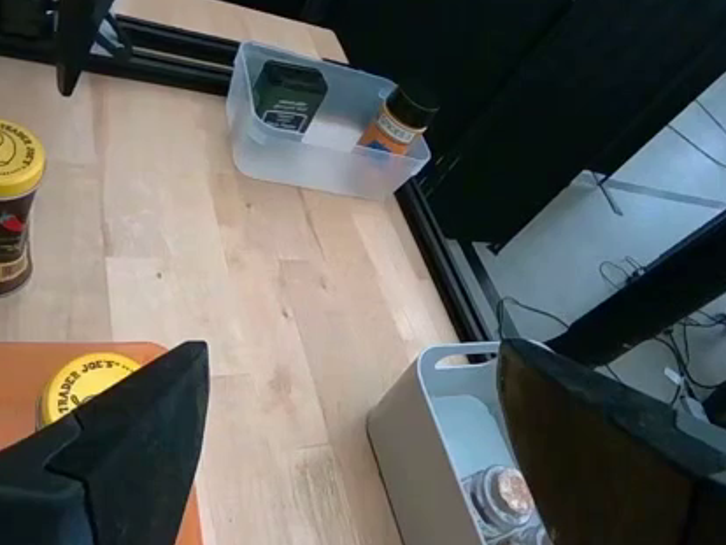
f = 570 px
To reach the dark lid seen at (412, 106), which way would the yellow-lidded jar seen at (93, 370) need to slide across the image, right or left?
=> right
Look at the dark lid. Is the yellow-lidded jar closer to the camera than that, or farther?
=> closer
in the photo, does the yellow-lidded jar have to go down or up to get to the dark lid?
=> up
